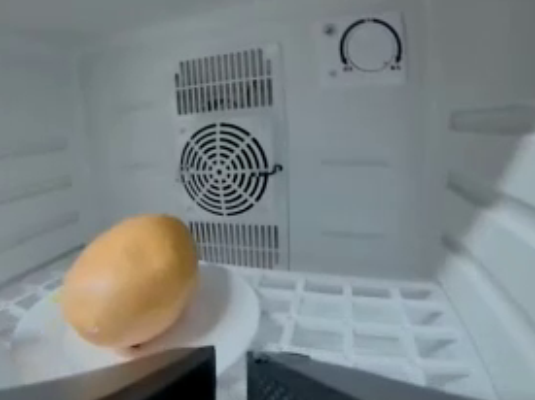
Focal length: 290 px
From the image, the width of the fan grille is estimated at 7.9 cm.
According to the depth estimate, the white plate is 19.4 cm from the camera.
